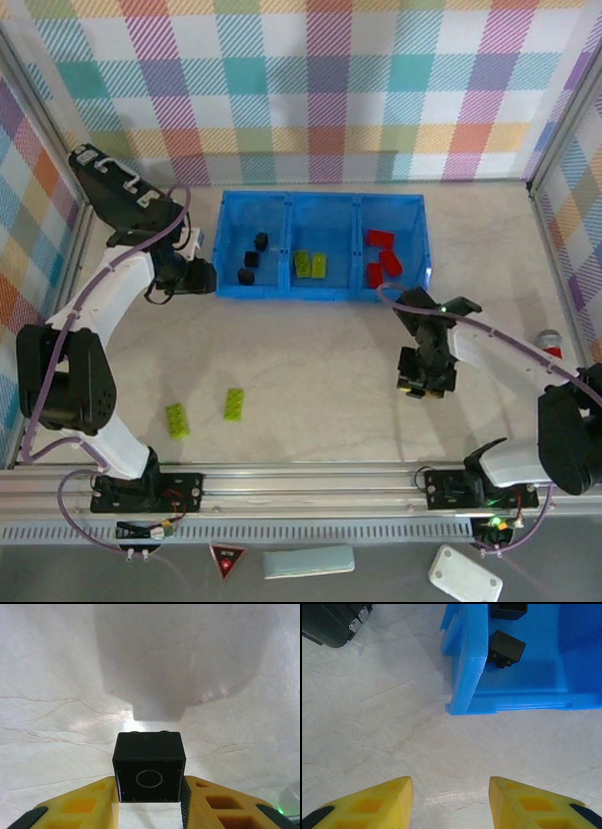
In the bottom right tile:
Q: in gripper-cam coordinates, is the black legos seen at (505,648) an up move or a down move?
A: up
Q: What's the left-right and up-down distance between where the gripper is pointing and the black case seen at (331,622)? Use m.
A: left by 0.085, then up by 0.076
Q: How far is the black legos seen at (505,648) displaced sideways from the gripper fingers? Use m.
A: right by 0.053
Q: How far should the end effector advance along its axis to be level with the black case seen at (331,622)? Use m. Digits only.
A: 0.078
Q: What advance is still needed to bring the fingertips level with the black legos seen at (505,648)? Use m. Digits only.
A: 0.115
